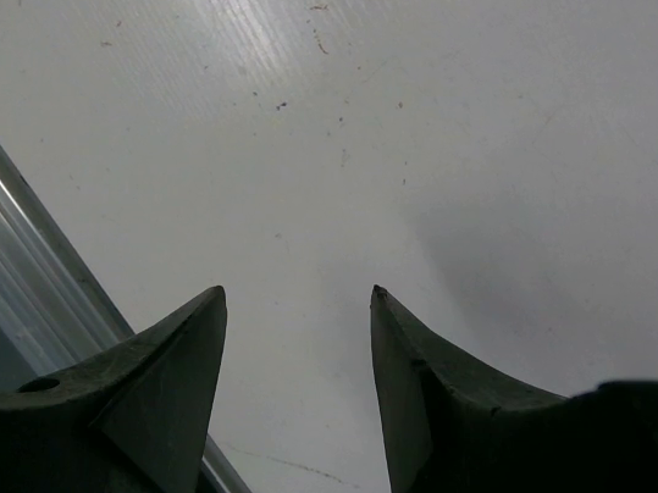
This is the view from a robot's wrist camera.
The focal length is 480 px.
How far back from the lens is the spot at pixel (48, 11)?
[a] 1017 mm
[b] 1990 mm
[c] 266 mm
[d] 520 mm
[c] 266 mm
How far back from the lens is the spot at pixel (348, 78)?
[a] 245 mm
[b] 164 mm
[a] 245 mm
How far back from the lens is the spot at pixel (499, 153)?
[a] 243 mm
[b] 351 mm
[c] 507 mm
[a] 243 mm
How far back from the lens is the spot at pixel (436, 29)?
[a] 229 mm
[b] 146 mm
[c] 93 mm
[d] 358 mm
[a] 229 mm
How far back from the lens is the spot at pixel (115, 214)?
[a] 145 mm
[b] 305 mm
[b] 305 mm
